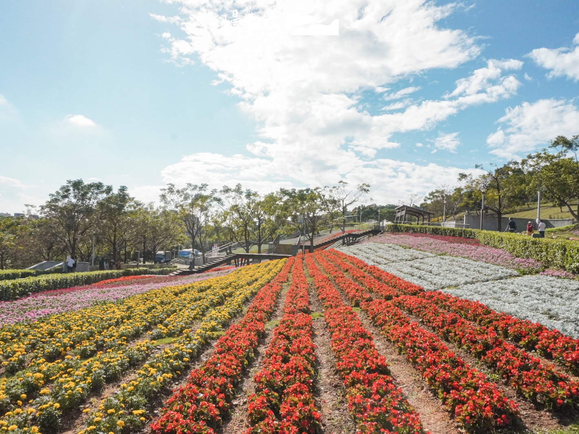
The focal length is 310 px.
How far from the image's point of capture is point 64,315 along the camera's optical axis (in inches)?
415

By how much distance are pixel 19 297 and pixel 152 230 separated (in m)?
25.0

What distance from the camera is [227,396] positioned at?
18.8ft

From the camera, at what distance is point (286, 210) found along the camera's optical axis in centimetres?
4116

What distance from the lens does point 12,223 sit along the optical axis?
120ft

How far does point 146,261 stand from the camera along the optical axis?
54050 millimetres

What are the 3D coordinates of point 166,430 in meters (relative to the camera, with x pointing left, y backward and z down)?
(1.74, -4.38, 3.02)

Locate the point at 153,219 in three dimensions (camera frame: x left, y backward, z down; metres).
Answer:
(17.54, -39.87, 0.29)

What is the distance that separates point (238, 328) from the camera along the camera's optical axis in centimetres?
911

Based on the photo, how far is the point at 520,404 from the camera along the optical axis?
17.0 feet

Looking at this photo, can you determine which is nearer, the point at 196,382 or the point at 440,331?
the point at 196,382

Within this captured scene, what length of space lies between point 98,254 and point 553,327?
47.1 metres

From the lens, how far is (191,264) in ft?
97.5

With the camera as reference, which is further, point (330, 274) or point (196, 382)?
point (330, 274)

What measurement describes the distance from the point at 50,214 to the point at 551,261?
3736 centimetres

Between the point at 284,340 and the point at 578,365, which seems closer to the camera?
the point at 578,365

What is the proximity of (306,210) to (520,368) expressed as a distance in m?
31.3

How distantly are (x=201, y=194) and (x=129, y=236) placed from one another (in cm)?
1011

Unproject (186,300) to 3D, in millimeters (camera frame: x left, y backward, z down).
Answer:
(4282, -12929, 3503)

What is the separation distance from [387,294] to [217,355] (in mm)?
7685

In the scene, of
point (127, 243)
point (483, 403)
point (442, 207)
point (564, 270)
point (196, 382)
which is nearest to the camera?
point (483, 403)

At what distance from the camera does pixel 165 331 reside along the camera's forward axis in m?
9.26

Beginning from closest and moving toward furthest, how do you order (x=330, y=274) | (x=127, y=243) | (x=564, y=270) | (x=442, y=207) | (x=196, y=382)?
(x=196, y=382)
(x=564, y=270)
(x=330, y=274)
(x=127, y=243)
(x=442, y=207)
